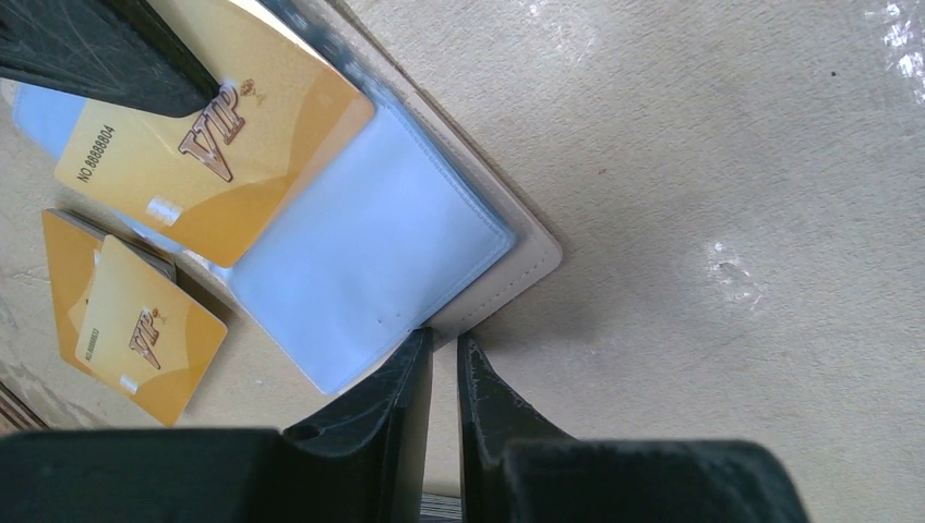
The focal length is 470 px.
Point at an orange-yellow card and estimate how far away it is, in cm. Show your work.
Position in the image: (152, 335)
Opposite edges: (88, 295), (203, 374)
Apparent size = sqrt((203 - 88)^2 + (374 - 295)^2) = 140 px
Physical size: about 5.5 cm
Distance = focal length * physical size / apparent size = 470 * 5.5 / 140 = 18.5 cm
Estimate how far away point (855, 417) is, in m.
0.12
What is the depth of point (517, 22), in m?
0.11
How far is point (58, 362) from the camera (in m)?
0.23
